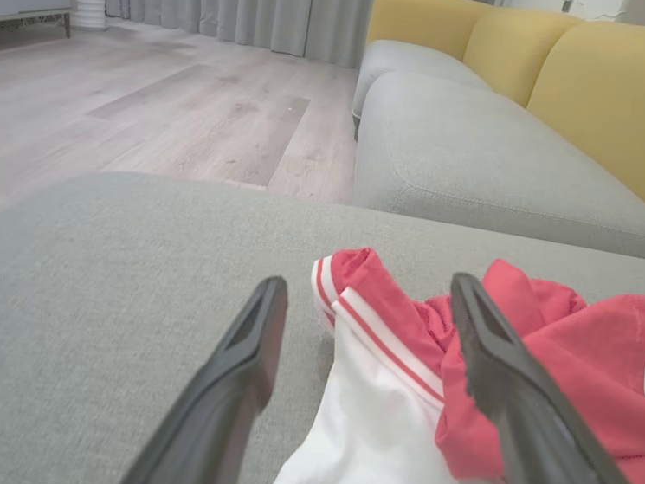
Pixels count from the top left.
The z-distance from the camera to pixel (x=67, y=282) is 30.6 centimetres.
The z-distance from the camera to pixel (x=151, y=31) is 342.1 centimetres.
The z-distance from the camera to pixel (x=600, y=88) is 110.2 centimetres.
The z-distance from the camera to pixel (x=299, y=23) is 359.5 centimetres.
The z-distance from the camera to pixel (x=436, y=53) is 245.1 centimetres.
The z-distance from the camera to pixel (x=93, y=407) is 22.6 centimetres.
